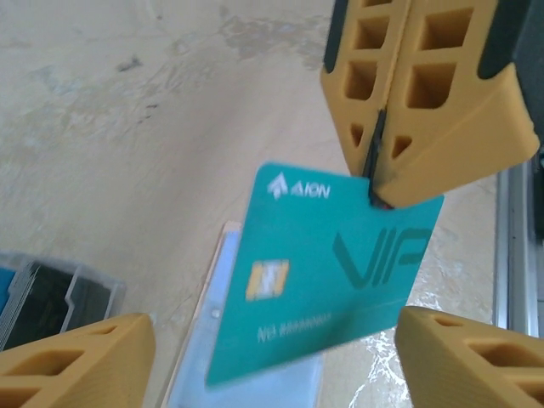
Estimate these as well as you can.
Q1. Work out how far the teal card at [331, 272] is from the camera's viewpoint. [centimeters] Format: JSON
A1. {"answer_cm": 8.9}

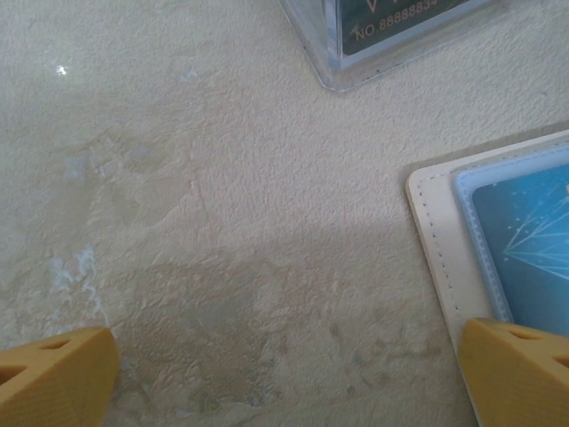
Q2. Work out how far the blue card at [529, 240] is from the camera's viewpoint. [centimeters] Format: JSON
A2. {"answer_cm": 9.4}

